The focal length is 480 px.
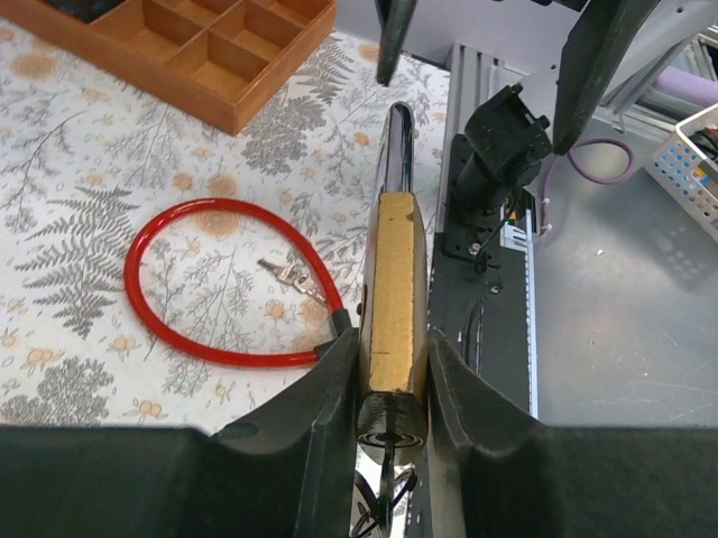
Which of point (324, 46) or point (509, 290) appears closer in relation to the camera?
point (509, 290)

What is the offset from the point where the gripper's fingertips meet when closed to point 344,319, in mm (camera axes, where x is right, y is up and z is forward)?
(-23, -29, 323)

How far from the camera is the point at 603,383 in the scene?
1.692 feet

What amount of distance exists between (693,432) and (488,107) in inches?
19.88

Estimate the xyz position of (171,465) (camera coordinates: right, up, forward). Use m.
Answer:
(-0.014, -0.014, 0.036)

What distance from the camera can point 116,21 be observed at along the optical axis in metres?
0.554

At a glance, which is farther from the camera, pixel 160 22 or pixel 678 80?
pixel 678 80

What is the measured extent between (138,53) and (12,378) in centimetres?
34.4

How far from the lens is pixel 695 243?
67.5cm

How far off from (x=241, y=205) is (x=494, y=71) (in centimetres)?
48.4

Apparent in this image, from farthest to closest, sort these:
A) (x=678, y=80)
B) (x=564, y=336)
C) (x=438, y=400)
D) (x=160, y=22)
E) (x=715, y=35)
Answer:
(x=715, y=35)
(x=678, y=80)
(x=160, y=22)
(x=564, y=336)
(x=438, y=400)

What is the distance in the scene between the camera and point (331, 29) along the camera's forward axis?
697 mm

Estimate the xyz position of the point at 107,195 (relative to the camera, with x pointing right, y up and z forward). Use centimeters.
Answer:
(-24.5, 7.2, 49.3)

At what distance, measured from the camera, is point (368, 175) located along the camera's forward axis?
1.925 feet

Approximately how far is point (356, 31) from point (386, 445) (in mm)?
729

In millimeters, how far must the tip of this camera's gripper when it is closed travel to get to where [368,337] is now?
49

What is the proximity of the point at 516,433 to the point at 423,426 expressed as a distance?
0.036 metres

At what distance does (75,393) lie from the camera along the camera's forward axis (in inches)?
15.72

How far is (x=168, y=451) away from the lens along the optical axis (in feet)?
0.117

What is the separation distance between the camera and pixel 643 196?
0.699m

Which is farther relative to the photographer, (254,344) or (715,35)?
(715,35)

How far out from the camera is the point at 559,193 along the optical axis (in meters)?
0.655

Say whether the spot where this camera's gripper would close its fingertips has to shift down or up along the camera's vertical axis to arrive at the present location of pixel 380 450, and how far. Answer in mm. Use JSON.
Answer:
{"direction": "down", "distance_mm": 22}

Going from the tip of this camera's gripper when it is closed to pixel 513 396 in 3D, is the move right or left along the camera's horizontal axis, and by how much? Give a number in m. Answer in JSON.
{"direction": "right", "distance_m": 0.148}

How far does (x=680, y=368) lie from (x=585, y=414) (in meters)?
0.167

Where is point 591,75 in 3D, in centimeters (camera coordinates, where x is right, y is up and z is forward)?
(7.6, 6.3, 15.1)

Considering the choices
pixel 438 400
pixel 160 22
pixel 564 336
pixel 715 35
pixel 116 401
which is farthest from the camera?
pixel 715 35
